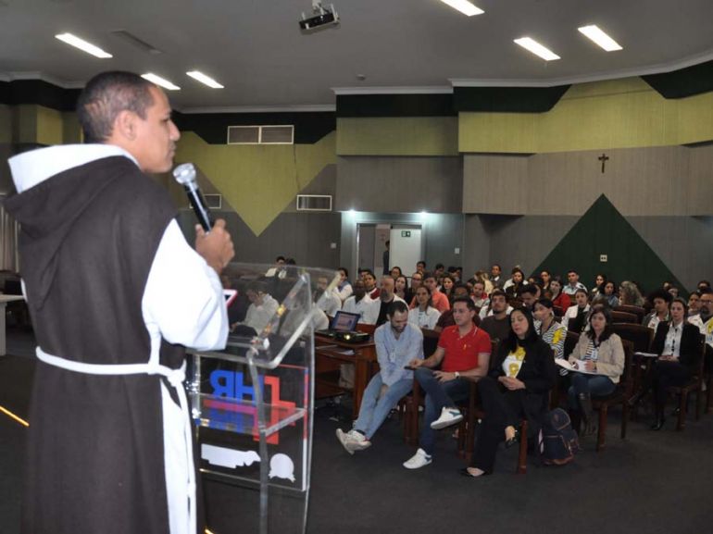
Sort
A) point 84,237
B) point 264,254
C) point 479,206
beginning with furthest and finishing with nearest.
1. point 264,254
2. point 479,206
3. point 84,237

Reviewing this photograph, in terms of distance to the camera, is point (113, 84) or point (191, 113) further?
point (191, 113)

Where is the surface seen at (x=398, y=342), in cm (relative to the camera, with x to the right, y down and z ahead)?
(36, 66, 585)

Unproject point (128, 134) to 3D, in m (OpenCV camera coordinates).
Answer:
(-0.49, -0.29, 1.46)

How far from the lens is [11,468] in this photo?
15.4ft

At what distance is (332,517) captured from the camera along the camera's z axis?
4109mm

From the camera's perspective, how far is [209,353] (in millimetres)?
1938

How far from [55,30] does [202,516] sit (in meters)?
11.4

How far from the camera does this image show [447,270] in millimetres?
13758

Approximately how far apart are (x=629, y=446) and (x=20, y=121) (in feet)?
44.1

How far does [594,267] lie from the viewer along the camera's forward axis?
13383mm

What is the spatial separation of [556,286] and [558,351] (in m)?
5.03

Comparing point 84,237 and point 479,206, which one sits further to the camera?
point 479,206

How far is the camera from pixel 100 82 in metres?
1.45

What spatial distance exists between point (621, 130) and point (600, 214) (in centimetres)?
162

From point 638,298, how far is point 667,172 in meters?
3.63

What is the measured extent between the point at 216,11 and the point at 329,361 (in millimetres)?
5869

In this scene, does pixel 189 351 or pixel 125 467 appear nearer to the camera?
pixel 125 467

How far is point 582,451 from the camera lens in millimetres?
5602

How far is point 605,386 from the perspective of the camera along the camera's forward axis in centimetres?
570

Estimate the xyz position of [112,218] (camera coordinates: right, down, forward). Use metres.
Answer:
(-0.49, -0.10, 1.35)

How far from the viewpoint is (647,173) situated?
41.4 feet

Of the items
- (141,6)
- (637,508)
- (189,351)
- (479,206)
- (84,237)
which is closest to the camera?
(84,237)
